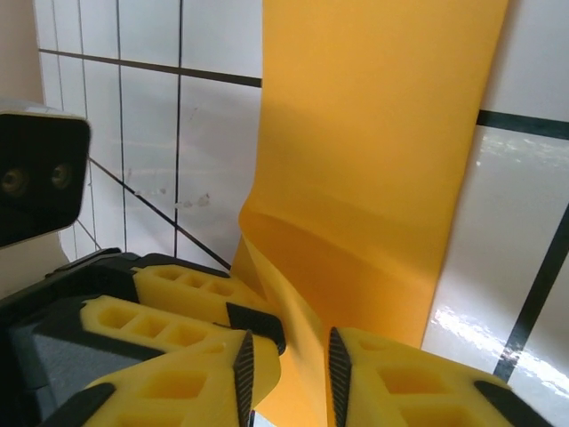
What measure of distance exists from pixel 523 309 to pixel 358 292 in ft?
0.177

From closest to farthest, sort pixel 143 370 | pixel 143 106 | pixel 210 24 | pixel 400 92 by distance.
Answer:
pixel 143 370, pixel 400 92, pixel 210 24, pixel 143 106

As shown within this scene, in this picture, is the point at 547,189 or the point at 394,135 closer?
the point at 547,189

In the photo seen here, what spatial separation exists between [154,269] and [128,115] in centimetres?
18.0

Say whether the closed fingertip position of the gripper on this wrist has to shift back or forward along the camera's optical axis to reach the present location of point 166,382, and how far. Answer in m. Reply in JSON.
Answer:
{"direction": "back", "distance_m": 0.023}

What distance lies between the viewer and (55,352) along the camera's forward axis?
9.3cm

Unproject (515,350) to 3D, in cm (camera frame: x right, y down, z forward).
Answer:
(6.5, 3.7, 9.7)

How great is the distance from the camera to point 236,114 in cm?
17.3

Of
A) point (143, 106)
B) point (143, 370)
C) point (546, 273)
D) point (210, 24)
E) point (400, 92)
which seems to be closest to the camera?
point (143, 370)

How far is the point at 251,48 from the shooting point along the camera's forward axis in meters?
0.158

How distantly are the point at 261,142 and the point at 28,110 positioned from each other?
88 mm

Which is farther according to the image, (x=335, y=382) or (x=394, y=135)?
(x=394, y=135)

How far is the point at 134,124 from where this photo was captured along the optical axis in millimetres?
269

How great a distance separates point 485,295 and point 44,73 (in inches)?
22.85

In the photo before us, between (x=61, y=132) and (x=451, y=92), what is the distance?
123 millimetres

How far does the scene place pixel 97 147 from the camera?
349 mm

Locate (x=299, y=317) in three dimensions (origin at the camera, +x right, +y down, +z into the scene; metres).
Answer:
(0.005, 0.036, 0.126)

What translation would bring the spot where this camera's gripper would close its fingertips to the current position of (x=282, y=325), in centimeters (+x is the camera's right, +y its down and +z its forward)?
(-0.3, 0.6, 3.8)

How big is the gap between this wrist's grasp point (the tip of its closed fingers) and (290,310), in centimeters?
3.7

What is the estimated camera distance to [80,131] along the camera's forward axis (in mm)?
124

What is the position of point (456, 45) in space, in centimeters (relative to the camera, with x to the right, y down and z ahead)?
(4.7, -4.7, 9.6)

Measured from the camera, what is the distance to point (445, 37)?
0.097 meters

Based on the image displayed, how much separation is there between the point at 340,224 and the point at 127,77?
22.0 cm

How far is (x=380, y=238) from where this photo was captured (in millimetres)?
123

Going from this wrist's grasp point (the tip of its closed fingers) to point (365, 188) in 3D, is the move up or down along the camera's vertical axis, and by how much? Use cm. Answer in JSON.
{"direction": "up", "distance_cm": 4.5}

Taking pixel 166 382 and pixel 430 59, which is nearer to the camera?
pixel 166 382

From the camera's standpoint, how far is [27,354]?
3.88 inches
